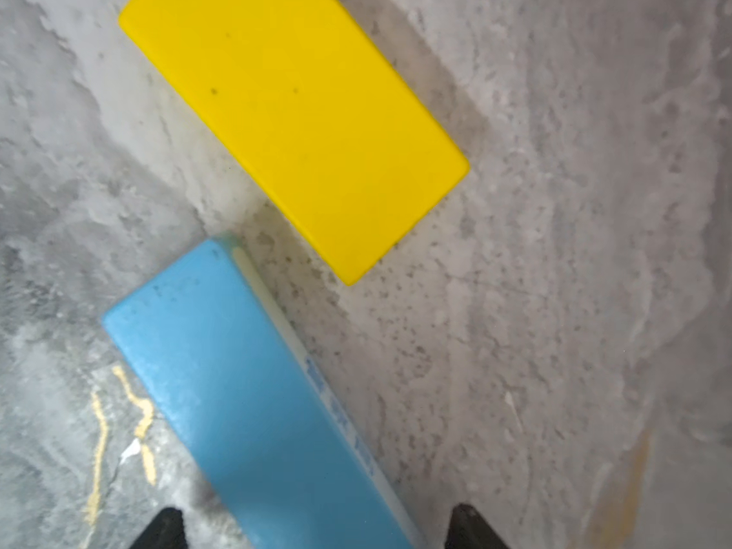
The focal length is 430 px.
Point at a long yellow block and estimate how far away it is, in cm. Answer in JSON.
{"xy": [235, 18], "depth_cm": 7.4}
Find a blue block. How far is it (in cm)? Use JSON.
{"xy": [205, 338], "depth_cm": 8.1}
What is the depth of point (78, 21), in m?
0.09
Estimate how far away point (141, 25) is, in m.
0.07
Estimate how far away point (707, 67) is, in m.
0.09
